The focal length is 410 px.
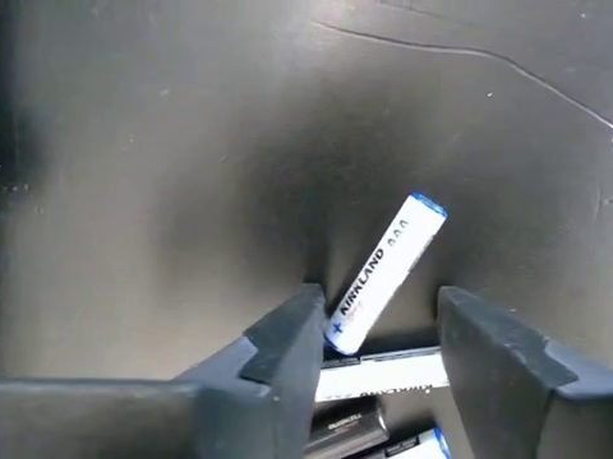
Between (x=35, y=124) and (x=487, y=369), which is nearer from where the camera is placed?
(x=487, y=369)

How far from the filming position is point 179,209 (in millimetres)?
112

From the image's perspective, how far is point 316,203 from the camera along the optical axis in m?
0.109

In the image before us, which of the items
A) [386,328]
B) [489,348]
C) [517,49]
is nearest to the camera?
[489,348]

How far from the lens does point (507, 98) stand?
9.8 cm

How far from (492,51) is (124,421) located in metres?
0.103

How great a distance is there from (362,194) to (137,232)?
0.198ft

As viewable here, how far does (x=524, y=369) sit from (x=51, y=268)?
0.388ft

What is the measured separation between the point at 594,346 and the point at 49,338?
6.27 inches

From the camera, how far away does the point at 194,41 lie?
0.100m

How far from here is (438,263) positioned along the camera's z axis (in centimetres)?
11.1

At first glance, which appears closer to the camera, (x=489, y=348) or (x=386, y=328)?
(x=489, y=348)

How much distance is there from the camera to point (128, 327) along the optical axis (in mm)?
122

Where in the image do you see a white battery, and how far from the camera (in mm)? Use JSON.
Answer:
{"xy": [386, 270], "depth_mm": 110}

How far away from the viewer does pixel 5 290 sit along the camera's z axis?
121mm

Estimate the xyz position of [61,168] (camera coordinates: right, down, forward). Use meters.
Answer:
(-0.062, -0.015, 0.111)

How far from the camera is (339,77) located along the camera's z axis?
100mm

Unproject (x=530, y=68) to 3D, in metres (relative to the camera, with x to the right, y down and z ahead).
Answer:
(0.055, -0.040, 0.096)
